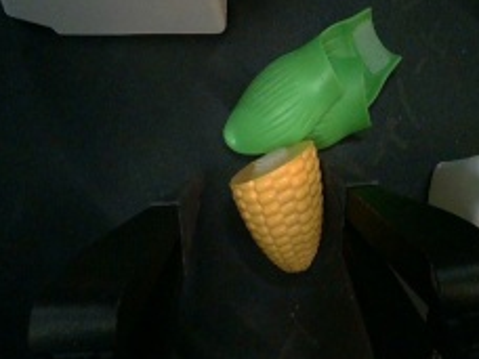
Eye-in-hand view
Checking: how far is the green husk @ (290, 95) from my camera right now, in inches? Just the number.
5.8
